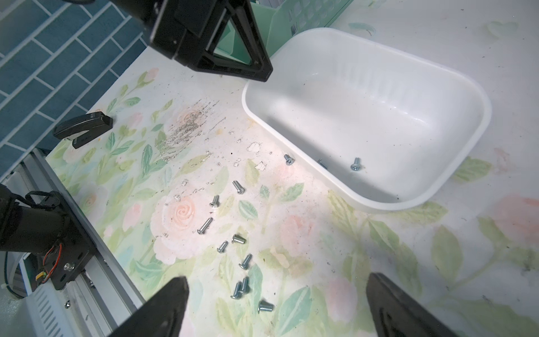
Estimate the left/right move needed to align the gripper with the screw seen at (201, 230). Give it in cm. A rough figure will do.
10 left
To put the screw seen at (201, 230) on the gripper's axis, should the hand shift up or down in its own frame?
down
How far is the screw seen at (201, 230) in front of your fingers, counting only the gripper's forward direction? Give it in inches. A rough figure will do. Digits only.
6
